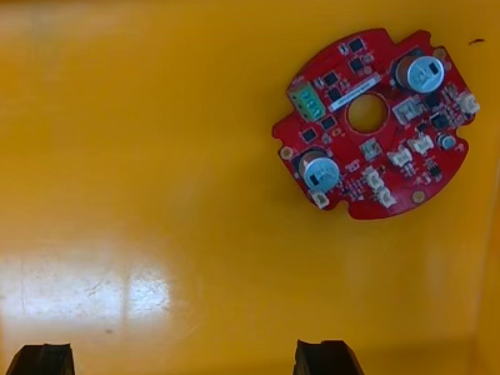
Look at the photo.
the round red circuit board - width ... 3.6 in
